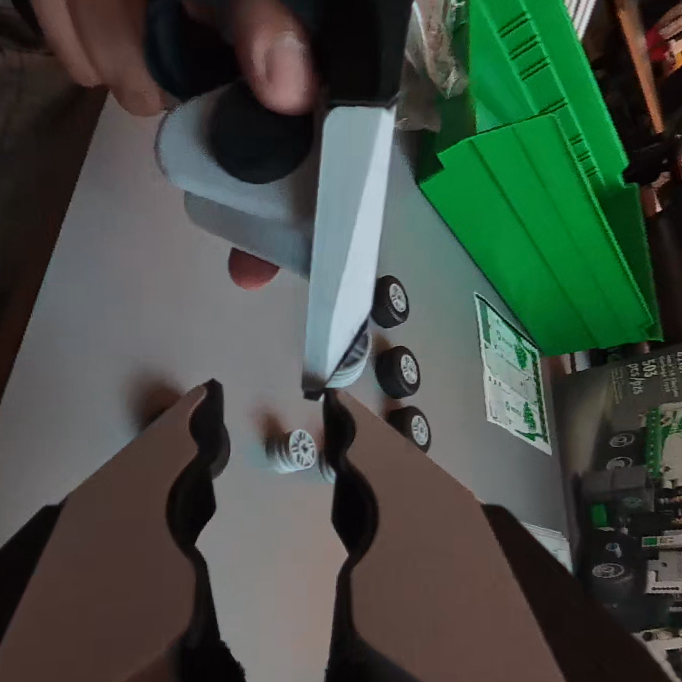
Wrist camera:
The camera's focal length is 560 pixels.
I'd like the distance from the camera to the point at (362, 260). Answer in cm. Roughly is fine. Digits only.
14
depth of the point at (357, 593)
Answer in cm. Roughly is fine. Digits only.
7
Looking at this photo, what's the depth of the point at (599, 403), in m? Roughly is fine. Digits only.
0.58
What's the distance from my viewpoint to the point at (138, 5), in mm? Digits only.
160
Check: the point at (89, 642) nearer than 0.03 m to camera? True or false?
false
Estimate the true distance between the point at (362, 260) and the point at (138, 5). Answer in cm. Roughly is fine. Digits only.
9
